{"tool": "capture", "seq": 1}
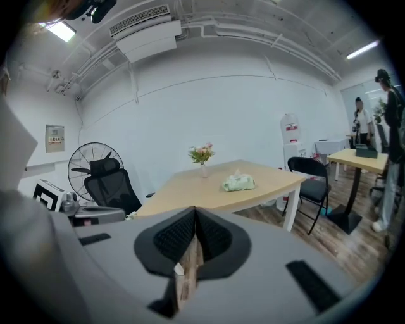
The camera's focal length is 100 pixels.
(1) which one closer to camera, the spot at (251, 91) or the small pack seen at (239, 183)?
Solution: Weighing the spot at (251, 91) against the small pack seen at (239, 183) for camera distance, the nearer is the small pack seen at (239, 183).
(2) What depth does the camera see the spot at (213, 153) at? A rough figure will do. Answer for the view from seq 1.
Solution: The spot at (213, 153) sits 81 centimeters from the camera.
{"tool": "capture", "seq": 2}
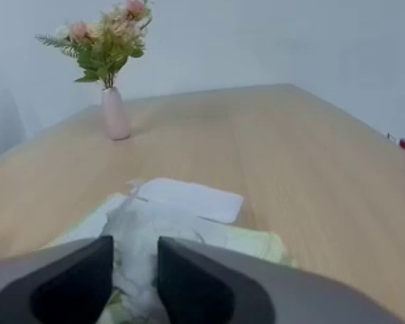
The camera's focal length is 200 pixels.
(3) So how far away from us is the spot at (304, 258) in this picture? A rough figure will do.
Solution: The spot at (304, 258) is at a depth of 17 centimeters.
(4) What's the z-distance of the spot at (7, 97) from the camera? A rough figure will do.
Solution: The camera is separated from the spot at (7, 97) by 90 centimeters.
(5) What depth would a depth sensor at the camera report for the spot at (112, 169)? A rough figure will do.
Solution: In camera coordinates, the spot at (112, 169) has a depth of 32 centimeters.
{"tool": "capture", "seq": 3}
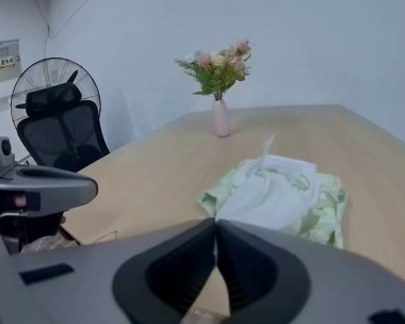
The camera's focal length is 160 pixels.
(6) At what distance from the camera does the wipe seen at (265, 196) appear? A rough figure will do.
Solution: Judging by eye, the wipe seen at (265, 196) is 15 centimeters from the camera.
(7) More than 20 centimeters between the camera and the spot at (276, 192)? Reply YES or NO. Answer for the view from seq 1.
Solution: YES
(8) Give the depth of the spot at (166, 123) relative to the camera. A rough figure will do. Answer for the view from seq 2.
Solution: From the lens, the spot at (166, 123) is about 50 centimeters away.
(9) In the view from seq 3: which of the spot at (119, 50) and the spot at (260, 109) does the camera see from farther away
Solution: In terms of distance to the camera, between the spot at (119, 50) and the spot at (260, 109) the larger belongs to the spot at (119, 50).
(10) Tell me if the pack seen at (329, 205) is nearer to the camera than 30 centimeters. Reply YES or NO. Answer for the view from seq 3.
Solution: YES
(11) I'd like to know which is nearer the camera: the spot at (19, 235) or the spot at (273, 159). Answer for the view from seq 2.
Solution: In the depth comparison of the spot at (19, 235) and the spot at (273, 159), the closer one is the spot at (19, 235).
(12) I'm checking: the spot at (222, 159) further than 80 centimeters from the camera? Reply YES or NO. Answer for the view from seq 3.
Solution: NO
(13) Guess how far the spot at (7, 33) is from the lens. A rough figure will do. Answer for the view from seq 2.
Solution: The scene depth at the spot at (7, 33) is 68 centimeters.
